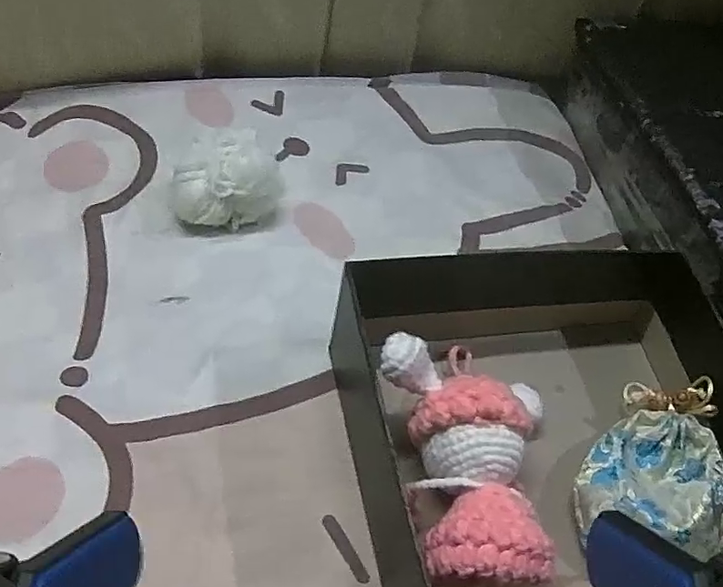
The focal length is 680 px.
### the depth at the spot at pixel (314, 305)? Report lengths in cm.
37.9 cm.

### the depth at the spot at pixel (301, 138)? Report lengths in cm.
46.3 cm.

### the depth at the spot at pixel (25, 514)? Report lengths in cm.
28.1 cm.

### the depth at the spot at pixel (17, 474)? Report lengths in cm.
29.2 cm.

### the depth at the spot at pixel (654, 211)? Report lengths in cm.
42.0 cm.

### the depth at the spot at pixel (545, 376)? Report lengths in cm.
37.1 cm.

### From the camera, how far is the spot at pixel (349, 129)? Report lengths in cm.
47.5 cm.

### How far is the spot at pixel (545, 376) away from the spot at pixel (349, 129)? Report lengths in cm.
22.4 cm.

